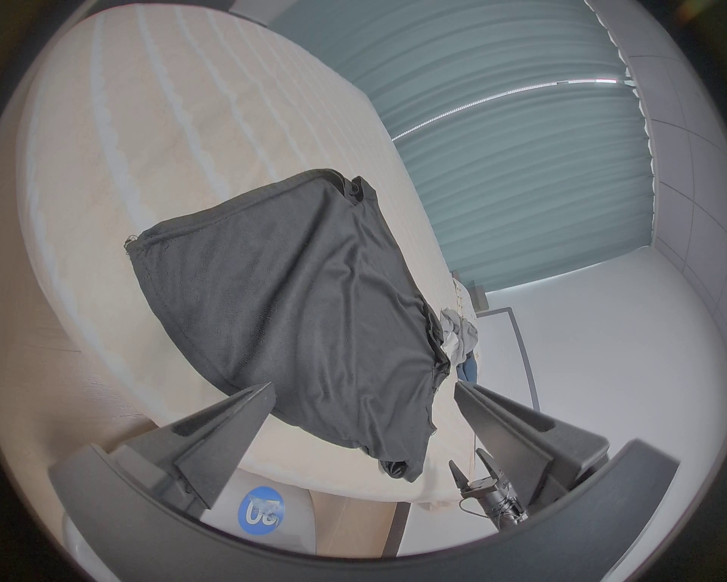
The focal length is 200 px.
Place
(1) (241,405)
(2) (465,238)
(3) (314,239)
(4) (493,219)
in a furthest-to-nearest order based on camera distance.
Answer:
1. (2) (465,238)
2. (4) (493,219)
3. (3) (314,239)
4. (1) (241,405)

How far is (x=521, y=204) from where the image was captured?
1.25 meters

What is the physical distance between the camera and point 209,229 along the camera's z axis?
0.12m

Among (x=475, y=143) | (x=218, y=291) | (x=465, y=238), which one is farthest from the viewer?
(x=465, y=238)

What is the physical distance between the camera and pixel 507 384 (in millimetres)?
1078

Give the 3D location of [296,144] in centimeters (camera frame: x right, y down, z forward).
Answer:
(-9.6, -21.3, 23.8)

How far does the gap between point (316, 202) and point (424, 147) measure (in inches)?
58.87

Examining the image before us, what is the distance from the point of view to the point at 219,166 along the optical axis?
138 mm

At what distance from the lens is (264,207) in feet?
0.56

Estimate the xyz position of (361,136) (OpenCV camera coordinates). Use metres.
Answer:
(-0.001, -0.476, 0.514)

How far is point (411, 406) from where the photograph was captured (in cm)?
33.6

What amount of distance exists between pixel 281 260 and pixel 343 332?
0.362 feet

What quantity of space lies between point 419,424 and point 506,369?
1.26 metres

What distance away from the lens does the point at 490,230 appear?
4.852 feet

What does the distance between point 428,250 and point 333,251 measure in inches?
29.51

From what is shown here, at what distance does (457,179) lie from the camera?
132.2 centimetres

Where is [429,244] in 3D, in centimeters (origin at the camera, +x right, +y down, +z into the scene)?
(36.0, -24.1, 99.4)

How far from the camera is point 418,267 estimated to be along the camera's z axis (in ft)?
2.07

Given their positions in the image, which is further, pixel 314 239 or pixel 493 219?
pixel 493 219

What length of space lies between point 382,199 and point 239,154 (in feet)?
1.29

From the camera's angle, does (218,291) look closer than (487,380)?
Yes

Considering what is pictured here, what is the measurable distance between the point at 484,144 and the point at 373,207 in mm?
1431

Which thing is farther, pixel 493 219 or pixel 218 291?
pixel 493 219
